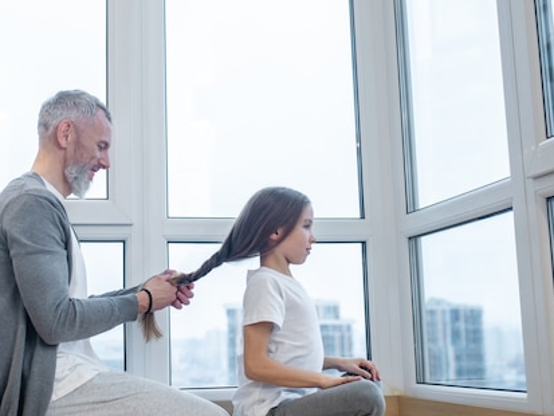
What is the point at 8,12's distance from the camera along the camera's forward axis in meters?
2.99

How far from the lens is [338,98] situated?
319 centimetres

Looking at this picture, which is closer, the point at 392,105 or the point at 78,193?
the point at 78,193

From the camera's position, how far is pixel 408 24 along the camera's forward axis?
310 cm

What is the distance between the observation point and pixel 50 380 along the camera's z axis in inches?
87.4

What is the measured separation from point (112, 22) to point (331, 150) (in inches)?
35.4

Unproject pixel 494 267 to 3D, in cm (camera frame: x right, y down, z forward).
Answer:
(61, 17, 247)

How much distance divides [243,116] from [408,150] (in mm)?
594

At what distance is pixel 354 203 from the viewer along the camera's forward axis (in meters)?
3.12

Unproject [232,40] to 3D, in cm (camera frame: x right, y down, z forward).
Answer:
(-16, -60, 314)

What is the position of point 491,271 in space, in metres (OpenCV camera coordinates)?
(0.61, 0.18, 2.49)

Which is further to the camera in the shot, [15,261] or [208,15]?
[208,15]

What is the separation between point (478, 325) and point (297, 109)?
1054 millimetres

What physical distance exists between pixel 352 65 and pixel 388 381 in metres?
1.15

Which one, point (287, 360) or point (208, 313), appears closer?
point (287, 360)

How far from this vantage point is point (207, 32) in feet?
10.2

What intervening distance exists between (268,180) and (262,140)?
0.15m

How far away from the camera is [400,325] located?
302 centimetres

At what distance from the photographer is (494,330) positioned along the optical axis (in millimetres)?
2451

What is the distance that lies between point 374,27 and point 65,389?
68.5 inches

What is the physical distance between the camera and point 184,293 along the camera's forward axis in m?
2.56
